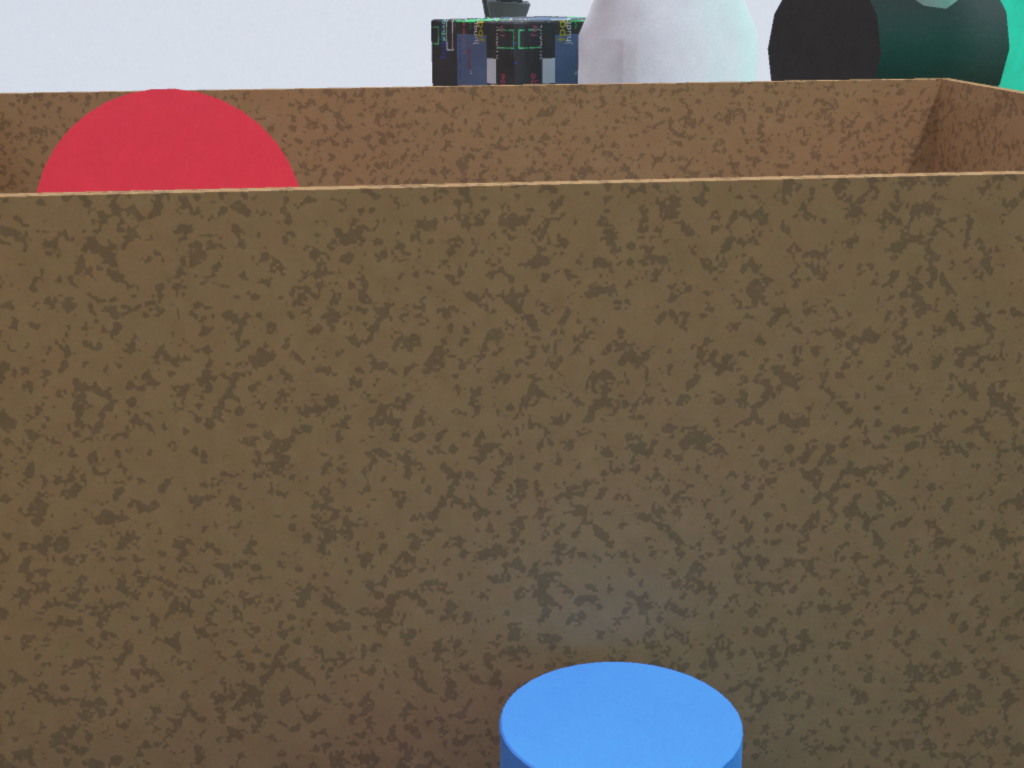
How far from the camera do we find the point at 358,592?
0.965 ft

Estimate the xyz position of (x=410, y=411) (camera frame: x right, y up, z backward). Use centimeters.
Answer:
(-2.2, -0.6, -28.3)

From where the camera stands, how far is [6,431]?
10.86 inches

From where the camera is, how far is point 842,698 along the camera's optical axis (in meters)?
0.315

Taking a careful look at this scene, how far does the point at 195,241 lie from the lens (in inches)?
10.57

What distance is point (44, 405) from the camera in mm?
275

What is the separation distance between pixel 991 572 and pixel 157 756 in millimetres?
195

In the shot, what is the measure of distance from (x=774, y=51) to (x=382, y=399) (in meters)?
0.573

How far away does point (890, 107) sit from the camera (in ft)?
1.756

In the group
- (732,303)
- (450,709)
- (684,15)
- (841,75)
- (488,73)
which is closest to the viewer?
(732,303)

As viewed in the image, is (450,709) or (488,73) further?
(488,73)

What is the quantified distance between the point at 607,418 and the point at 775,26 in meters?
0.557

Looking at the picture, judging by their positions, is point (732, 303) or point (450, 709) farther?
point (450, 709)

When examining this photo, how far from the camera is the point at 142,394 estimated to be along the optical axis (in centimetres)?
27.6

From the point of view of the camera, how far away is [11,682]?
0.292 meters

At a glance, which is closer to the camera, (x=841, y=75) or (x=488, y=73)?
(x=488, y=73)

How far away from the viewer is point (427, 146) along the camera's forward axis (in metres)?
0.521

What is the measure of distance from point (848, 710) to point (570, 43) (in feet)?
1.228

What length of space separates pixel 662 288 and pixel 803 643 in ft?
0.302

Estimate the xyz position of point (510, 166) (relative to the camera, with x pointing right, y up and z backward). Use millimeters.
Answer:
(-1, 86, -527)

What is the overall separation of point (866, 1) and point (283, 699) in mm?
556

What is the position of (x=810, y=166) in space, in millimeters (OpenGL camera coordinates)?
(120, 88, -539)

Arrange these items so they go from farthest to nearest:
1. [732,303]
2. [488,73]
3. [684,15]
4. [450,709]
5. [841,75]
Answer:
[841,75], [488,73], [684,15], [450,709], [732,303]
